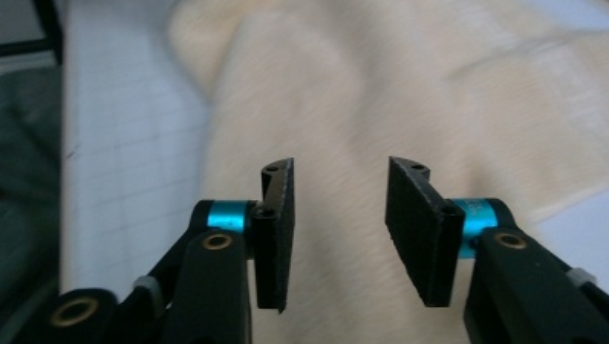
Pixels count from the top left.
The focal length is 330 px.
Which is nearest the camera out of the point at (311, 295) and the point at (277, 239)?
The point at (277, 239)

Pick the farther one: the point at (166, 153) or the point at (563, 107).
The point at (563, 107)

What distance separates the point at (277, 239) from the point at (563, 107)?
0.276 m

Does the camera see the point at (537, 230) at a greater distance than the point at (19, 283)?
No

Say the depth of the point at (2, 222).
0.248 m

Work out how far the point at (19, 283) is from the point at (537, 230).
0.328 m

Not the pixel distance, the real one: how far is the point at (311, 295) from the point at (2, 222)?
0.246 m

